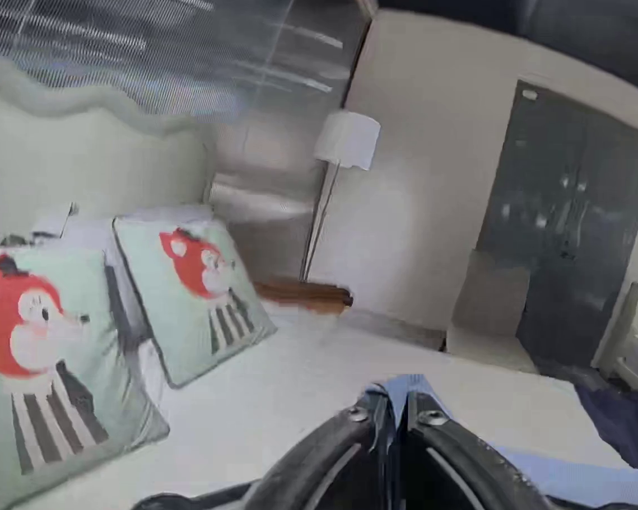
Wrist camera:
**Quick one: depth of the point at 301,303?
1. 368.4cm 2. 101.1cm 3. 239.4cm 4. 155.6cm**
4

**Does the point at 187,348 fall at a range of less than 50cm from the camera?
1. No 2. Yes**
1

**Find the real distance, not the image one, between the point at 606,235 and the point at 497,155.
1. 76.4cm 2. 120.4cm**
2

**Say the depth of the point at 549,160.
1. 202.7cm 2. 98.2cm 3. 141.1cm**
1

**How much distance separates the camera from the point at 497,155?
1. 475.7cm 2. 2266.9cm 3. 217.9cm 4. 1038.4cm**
3

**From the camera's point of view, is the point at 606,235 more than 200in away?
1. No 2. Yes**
1

